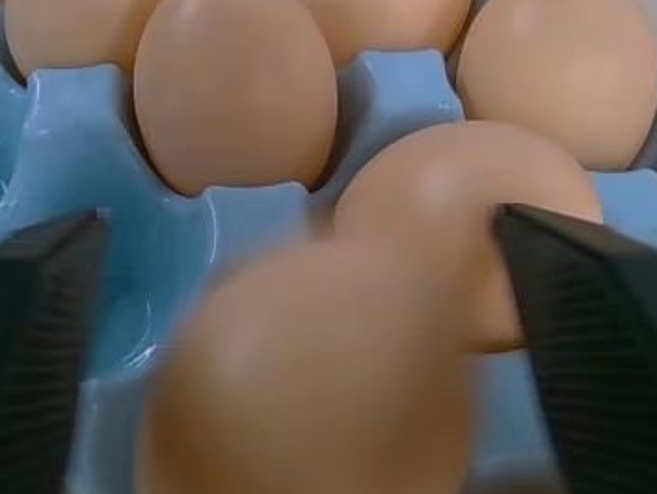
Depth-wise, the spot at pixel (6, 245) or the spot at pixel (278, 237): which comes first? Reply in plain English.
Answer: The spot at pixel (6, 245) is closer.
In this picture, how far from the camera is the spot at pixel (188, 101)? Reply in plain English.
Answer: That's 5.2 in.
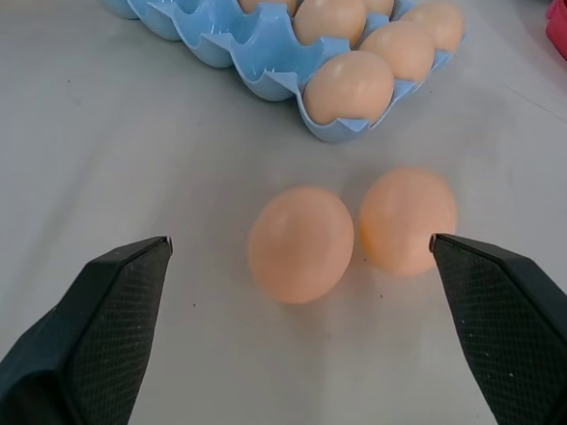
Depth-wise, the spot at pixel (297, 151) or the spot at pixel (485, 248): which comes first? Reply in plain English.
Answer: The spot at pixel (485, 248) is closer.
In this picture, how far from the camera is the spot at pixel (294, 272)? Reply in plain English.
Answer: That's 5.3 in.
